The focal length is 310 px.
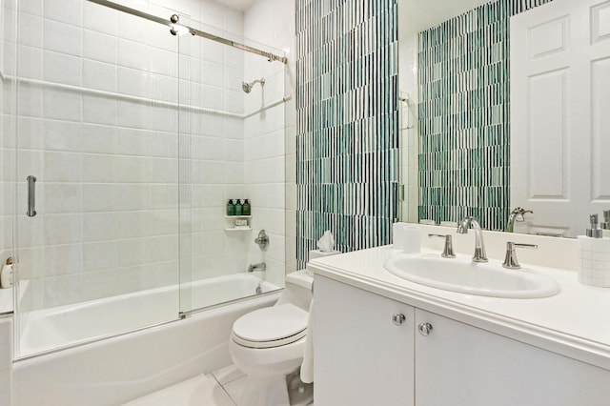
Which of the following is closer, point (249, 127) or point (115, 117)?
point (115, 117)

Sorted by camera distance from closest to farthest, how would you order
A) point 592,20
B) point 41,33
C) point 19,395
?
point 592,20
point 19,395
point 41,33

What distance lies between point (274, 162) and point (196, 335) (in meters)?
1.24

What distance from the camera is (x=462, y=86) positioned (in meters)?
1.21

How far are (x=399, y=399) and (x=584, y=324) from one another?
444 millimetres

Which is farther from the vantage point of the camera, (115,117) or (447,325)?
(115,117)

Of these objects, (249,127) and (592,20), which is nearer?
(592,20)

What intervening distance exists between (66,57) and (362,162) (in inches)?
73.2

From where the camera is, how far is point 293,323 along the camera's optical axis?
4.90 ft

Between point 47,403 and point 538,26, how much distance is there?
7.98 feet

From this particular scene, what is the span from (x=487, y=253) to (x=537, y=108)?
516 mm

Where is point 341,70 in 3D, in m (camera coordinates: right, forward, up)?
(0.21, 1.76, 0.76)

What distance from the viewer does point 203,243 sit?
2.15 metres

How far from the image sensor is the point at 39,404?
4.38 feet

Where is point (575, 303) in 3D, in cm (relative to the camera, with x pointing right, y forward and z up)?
(59, 68, -22)

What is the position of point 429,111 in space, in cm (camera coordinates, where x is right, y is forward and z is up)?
(54, 134, 40)

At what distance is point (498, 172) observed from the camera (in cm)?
111

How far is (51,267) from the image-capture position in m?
1.80

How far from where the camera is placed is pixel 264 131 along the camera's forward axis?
7.58ft

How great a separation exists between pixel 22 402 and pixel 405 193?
6.24 feet

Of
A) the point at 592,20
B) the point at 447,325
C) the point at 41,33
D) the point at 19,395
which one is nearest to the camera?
the point at 447,325

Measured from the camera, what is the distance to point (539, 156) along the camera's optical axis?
39.9 inches

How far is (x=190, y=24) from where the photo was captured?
203 cm
